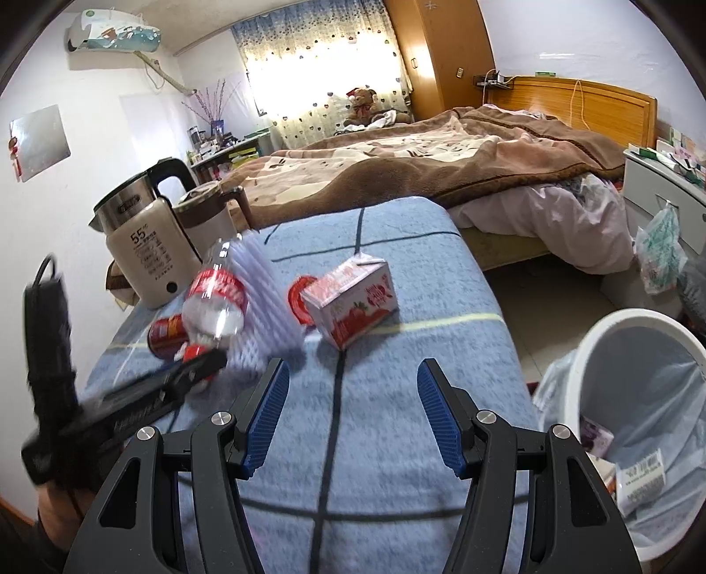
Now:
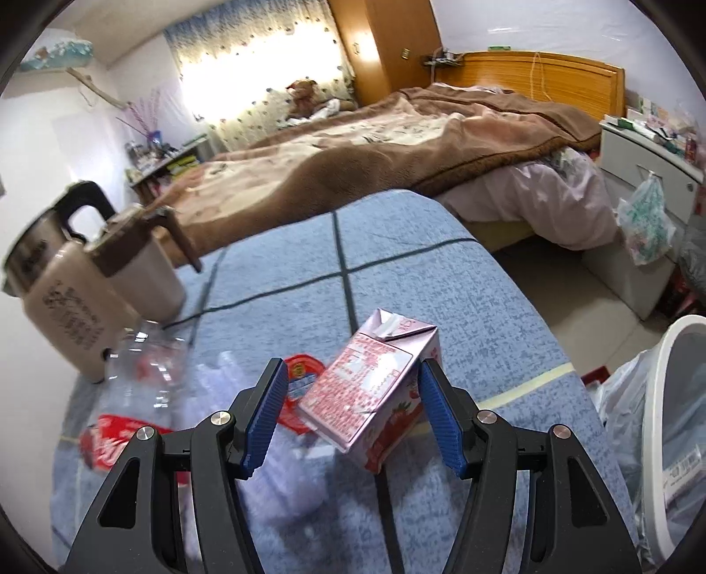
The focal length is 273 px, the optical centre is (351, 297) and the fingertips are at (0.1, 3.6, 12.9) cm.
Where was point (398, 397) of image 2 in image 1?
[359, 295]
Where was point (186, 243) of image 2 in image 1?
[250, 215]
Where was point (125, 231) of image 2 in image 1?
[205, 198]
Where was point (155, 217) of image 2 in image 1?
[229, 192]
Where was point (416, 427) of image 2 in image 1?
[372, 330]
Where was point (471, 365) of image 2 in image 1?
[419, 301]
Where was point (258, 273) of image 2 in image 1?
[299, 242]
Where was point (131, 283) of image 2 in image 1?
[203, 236]
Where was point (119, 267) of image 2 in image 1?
[196, 223]
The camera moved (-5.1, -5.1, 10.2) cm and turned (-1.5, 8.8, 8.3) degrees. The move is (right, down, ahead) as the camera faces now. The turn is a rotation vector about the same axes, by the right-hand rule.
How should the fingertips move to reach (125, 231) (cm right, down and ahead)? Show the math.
In image 1: (205, 198)
Lens distortion: large, but it mostly cancels out here
Without the rotation = (205, 198) rotated by (1.5, -8.8, -8.3) degrees = (128, 207)
Parallax in y = 207 − 231 = -24 px
Pixels from centre = 207 − 297 = -90 px
Depth = (focal length × move down − pixels from centre × move ahead) / parallax = (273 × (-5.1) − (-90) × 10.2) / (-24) = (-1392.3 − (-918)) / (-24) = -474.3 / (-24) = 19.8 cm
Right of the camera ≈ -22.9 cm
Down from the camera ≈ -6.6 cm
From the fingertips = (right, down, depth) − fingertips = (-22.9, -6.6, 19.8) − (0.1, 3.6, 12.9) = (-23.0, -10.2, 6.9) cm
Between the fingers? no
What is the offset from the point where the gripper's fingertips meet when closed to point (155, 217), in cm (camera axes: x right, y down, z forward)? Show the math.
In image 1: (229, 192)
Lens distortion: too large to triangulate
Estimated depth ≈ 22.8 cm
Right of the camera ≈ -21.1 cm
Down from the camera ≈ -8.5 cm
From the fingertips = (right, down, depth) − fingertips = (-21.1, -8.5, 22.8) − (0.1, 3.6, 12.9) = (-21.2, -12.1, 9.9) cm
Between the fingers? no
